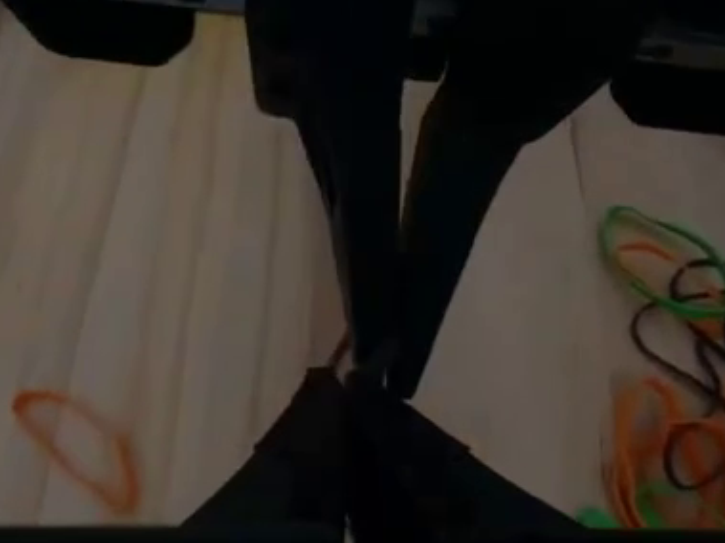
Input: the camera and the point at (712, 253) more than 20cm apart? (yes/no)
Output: yes
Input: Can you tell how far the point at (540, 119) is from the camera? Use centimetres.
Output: Its depth is about 12.1cm.
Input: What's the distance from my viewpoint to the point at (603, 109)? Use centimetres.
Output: 36.5cm, roughly.
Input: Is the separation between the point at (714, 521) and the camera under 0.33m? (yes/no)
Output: yes
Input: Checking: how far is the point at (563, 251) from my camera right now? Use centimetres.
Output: 32.1cm from the camera.
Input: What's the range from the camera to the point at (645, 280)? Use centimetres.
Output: I'd say 31.3cm.
